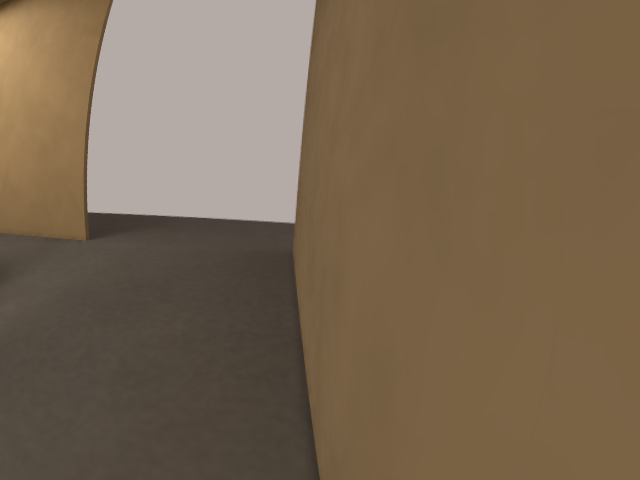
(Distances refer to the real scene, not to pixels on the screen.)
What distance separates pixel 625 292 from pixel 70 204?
11.065 ft

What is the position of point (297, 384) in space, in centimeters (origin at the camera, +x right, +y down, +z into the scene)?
(-8.0, 51.7, 101.1)

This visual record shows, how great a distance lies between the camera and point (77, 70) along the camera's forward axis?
6.469ft

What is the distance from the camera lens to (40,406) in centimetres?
58.8

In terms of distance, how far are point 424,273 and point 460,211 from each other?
6.7 cm

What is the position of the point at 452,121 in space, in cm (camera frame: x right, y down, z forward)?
(9.6, -8.6, 19.7)

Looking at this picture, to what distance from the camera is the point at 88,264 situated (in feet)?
5.99

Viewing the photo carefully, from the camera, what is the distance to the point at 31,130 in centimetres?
201.8

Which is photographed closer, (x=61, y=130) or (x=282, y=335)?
(x=282, y=335)

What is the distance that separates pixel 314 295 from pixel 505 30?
89.3 centimetres

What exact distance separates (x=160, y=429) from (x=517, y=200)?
983mm

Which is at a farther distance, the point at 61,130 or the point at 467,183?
the point at 61,130

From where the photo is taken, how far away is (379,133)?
0.37 metres

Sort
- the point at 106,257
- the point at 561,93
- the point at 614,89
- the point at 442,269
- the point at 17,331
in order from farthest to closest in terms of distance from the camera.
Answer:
1. the point at 106,257
2. the point at 17,331
3. the point at 442,269
4. the point at 561,93
5. the point at 614,89

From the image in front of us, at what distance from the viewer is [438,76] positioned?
0.21 metres

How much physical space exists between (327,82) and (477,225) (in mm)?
956

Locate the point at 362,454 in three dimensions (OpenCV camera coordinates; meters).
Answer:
(0.056, 0.283, 0.334)

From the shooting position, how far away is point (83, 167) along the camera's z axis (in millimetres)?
2215

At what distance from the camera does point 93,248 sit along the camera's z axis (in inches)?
86.18

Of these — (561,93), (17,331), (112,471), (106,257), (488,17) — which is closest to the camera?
(561,93)

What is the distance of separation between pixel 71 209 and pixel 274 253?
6.863 feet

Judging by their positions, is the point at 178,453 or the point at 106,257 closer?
the point at 178,453

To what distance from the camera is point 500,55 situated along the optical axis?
134mm
